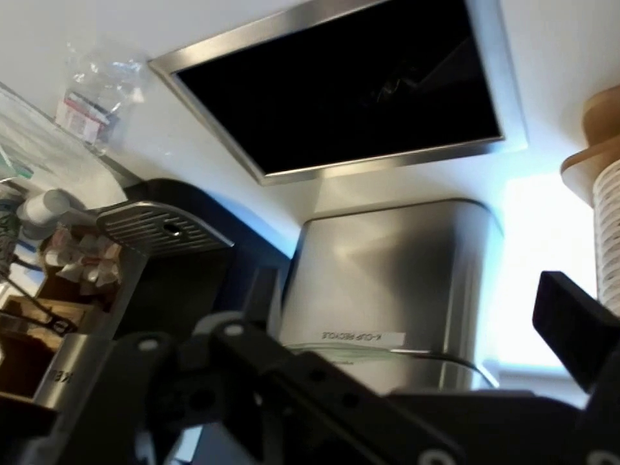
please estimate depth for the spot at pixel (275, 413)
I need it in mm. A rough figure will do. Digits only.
94
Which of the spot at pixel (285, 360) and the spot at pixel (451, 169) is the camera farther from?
spot at pixel (451, 169)
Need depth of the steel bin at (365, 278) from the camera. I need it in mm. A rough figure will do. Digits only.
487
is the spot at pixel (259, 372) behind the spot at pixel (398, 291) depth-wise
nope
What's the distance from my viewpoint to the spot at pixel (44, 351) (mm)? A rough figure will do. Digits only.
721
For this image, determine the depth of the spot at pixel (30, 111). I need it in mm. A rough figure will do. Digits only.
516
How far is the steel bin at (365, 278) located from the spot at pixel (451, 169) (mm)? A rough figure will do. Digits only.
138
